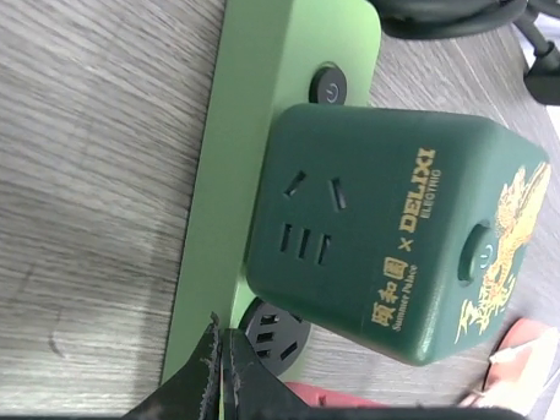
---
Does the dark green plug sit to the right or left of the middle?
right
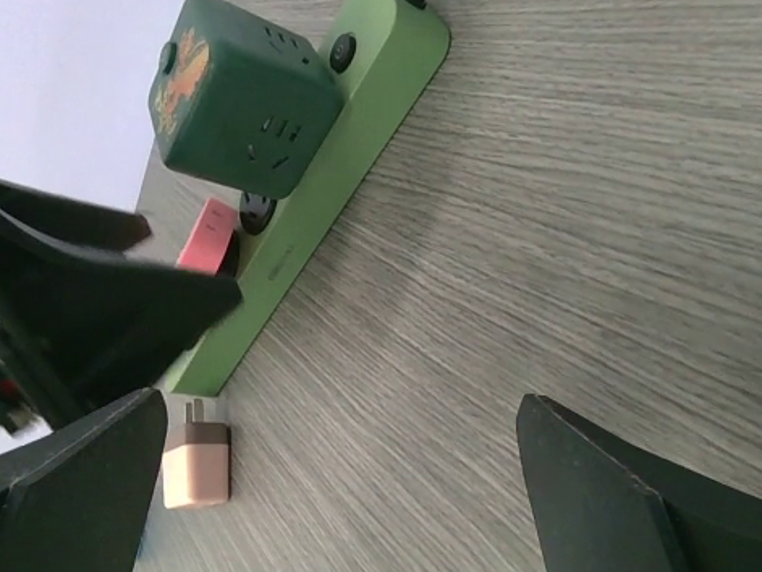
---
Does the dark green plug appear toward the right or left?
left
